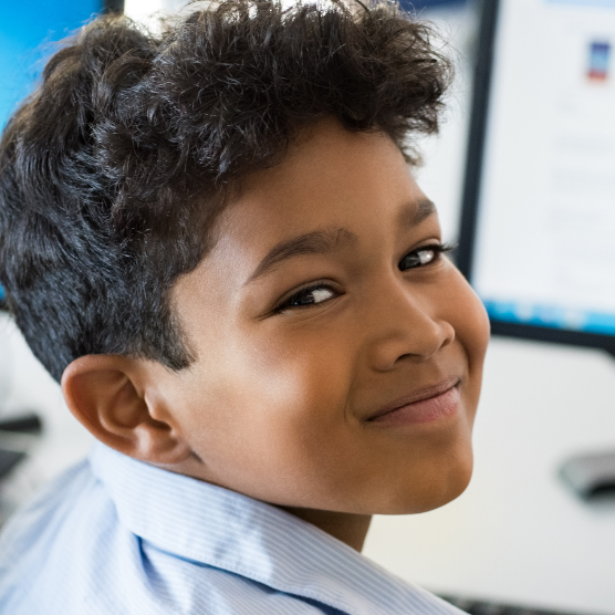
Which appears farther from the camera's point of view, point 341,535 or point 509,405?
point 509,405

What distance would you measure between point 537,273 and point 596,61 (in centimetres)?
18

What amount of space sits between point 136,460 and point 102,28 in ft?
0.82

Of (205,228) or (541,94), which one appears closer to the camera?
(205,228)

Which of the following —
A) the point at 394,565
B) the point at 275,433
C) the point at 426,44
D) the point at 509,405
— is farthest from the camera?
the point at 509,405

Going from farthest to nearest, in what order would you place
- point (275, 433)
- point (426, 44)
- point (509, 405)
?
point (509, 405) > point (426, 44) > point (275, 433)

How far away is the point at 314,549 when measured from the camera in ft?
2.13

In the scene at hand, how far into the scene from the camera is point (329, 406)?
0.62 m

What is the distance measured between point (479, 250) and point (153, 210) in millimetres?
513

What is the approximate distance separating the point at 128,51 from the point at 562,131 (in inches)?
19.1

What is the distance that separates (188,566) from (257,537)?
39 mm

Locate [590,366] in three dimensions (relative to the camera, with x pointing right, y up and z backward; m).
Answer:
(0.32, -0.07, -1.40)

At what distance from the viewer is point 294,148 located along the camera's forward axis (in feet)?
2.10

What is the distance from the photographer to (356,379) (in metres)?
0.64

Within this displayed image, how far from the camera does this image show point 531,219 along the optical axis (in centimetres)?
108

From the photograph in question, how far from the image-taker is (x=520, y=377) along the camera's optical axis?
54.0 inches

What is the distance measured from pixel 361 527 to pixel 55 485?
8.5 inches

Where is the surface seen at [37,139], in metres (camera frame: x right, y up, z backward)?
(-0.15, 0.09, -0.69)

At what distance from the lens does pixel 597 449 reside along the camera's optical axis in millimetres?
1188

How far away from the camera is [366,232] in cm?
63

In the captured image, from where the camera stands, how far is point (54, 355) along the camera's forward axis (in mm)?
729

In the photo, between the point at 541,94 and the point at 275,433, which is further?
the point at 541,94

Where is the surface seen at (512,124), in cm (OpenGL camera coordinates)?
(17, 15, -107)
